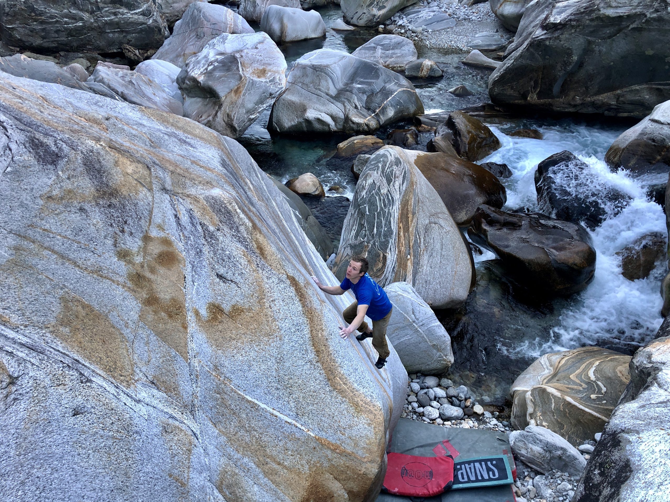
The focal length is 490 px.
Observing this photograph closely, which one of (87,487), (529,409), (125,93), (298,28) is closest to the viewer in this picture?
(87,487)

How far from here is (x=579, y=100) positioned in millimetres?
12812

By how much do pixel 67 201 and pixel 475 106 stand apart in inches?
506

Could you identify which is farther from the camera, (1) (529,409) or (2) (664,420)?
(1) (529,409)

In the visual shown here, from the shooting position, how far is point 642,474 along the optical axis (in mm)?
3305

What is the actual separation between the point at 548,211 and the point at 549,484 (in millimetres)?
5912

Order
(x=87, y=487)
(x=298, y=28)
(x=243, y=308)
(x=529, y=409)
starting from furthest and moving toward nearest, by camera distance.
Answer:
(x=298, y=28) → (x=529, y=409) → (x=243, y=308) → (x=87, y=487)

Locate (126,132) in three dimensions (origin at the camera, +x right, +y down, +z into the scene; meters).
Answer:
(-1.74, -0.99, 4.05)

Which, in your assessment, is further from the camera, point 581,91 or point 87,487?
point 581,91

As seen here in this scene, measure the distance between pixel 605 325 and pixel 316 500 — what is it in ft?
18.5

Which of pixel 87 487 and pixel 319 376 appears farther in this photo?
pixel 319 376

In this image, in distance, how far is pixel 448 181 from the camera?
938cm

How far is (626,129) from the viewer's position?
1241 centimetres

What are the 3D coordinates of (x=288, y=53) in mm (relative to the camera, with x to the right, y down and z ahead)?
(-1785, -7522, 18516)

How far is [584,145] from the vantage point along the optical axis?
11.9 metres

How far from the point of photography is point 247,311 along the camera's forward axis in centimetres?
396

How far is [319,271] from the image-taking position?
17.0 feet

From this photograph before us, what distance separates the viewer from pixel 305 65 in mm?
12867

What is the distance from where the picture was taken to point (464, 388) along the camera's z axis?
21.4 feet

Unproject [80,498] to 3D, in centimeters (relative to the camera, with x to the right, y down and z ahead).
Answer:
(-166, 161, 317)

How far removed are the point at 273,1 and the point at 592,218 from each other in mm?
18183

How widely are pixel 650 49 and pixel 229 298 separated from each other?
481 inches

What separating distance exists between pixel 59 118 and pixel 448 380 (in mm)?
5460
